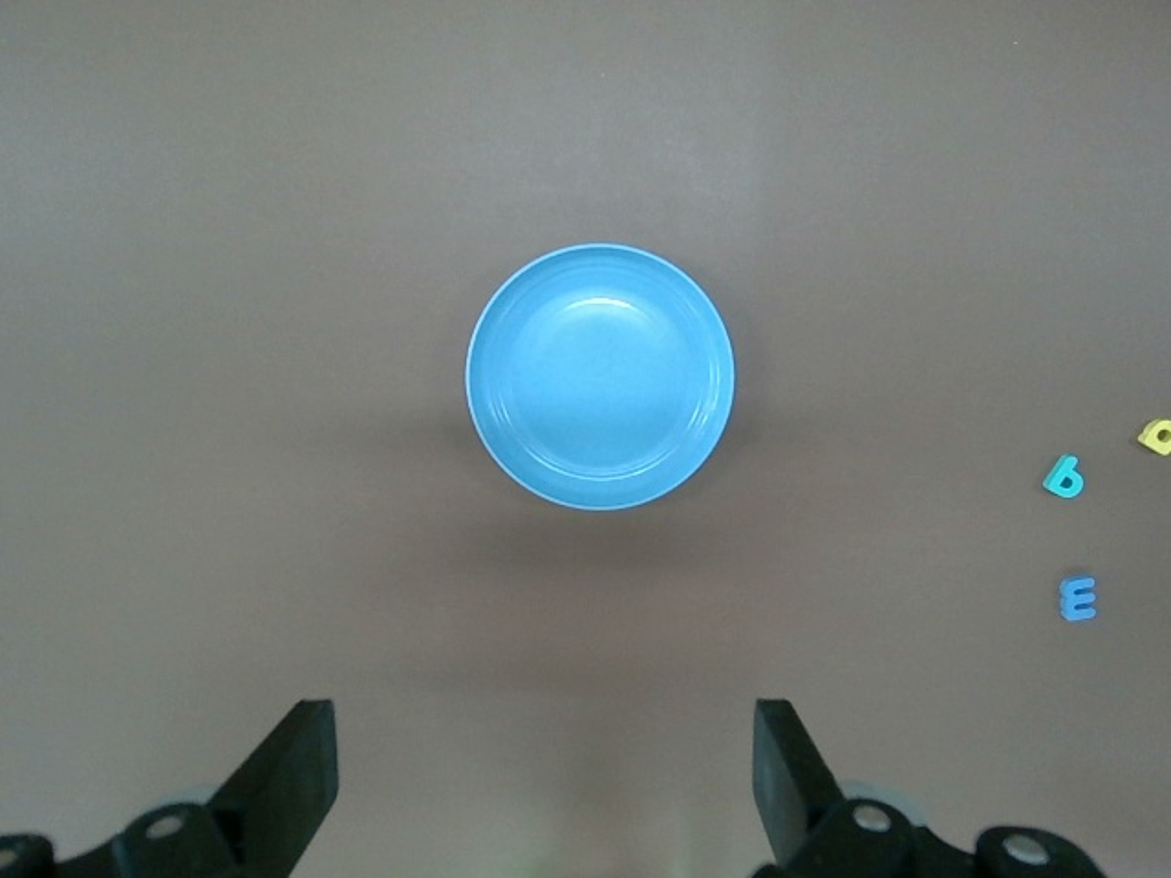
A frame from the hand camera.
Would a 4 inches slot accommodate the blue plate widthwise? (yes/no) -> no
